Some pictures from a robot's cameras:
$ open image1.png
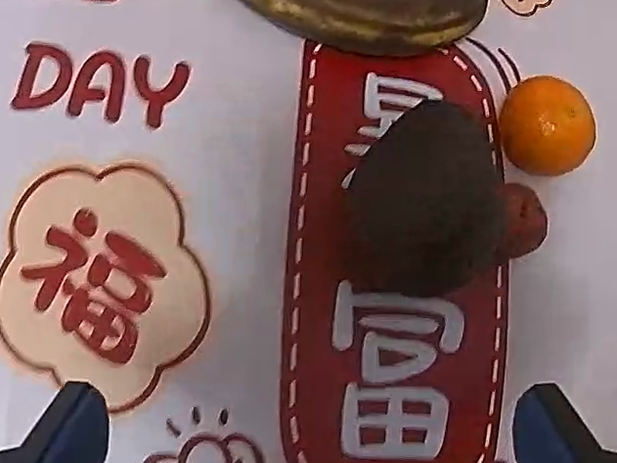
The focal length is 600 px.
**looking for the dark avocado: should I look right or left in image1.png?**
right

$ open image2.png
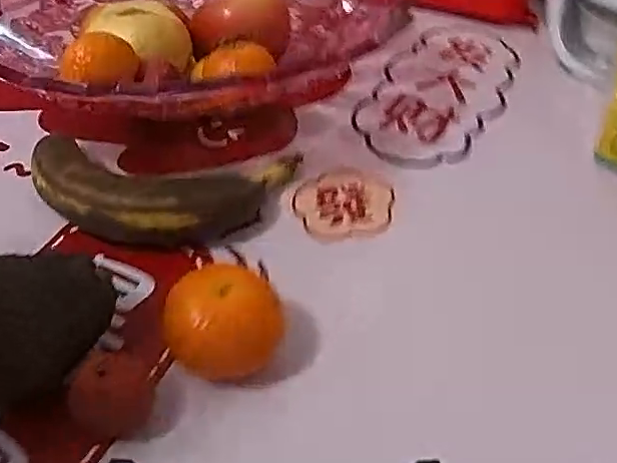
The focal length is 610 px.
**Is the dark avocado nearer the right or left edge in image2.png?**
left

